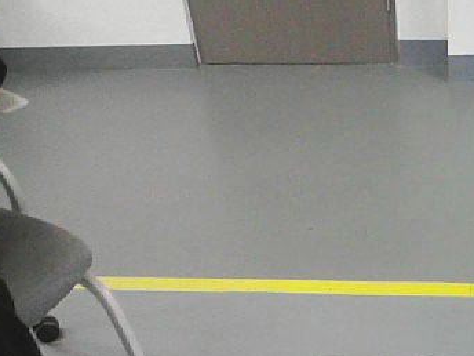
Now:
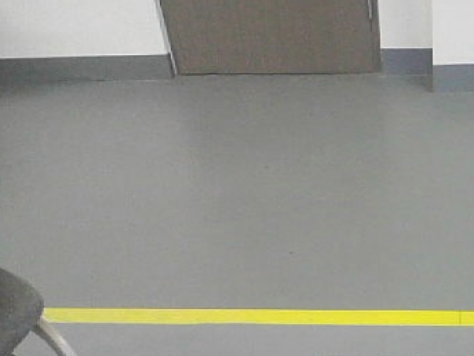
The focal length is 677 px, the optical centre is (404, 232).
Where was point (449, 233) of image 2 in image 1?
[463, 213]
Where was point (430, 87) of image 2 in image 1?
[446, 76]
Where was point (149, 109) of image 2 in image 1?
[175, 97]
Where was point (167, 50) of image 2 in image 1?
[192, 40]
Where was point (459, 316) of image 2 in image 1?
[471, 288]
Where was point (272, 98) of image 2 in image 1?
[293, 87]
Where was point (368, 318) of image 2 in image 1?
[384, 288]
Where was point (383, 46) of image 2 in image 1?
[400, 37]
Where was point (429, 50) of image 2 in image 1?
[444, 41]
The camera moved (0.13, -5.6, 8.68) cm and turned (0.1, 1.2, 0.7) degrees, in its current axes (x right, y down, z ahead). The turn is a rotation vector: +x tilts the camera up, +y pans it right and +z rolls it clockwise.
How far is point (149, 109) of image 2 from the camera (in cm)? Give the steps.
Match in image 1: (175, 97)
Lens distortion: small
With the camera's turn undone = (175, 97) rotated by (-0.1, -1.2, -0.7) degrees = (158, 100)
Parallax in x = 158 - 149 = 9 px, too small to triangulate
Estimated depth ≈ 270.8 cm
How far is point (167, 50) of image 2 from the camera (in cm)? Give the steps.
Match in image 1: (192, 40)
Lens distortion: small
With the camera's turn undone = (192, 40) rotated by (-0.1, -1.2, -0.7) degrees = (174, 43)
Parallax in x = 174 - 167 = 7 px, too small to triangulate
Estimated depth ≈ 296.3 cm
